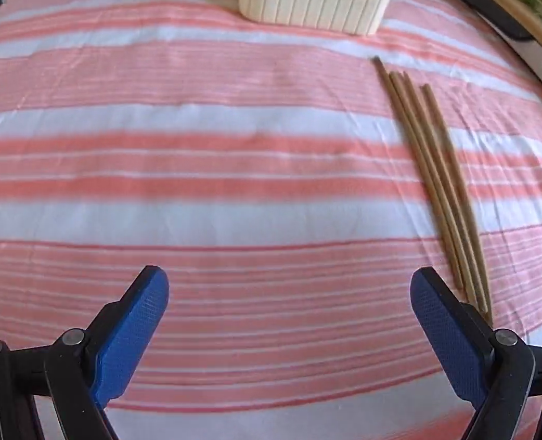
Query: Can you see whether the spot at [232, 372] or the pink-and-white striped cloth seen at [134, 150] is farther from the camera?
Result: the pink-and-white striped cloth seen at [134, 150]
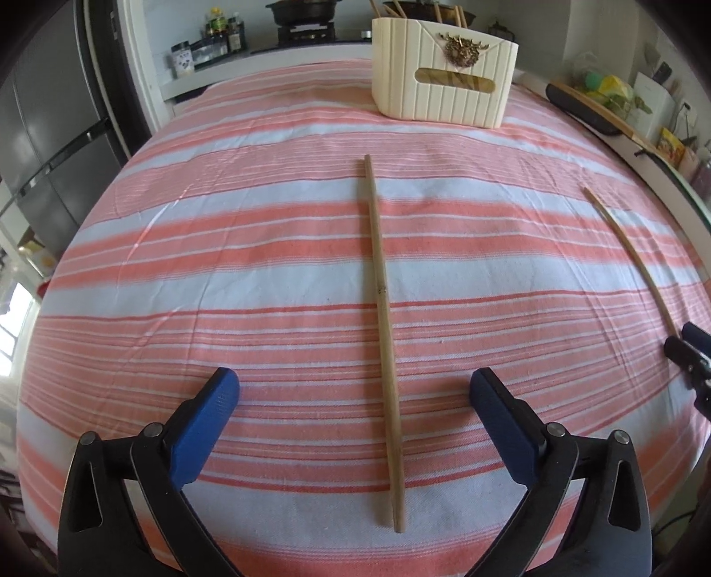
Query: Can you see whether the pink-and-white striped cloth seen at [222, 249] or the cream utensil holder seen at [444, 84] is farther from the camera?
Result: the cream utensil holder
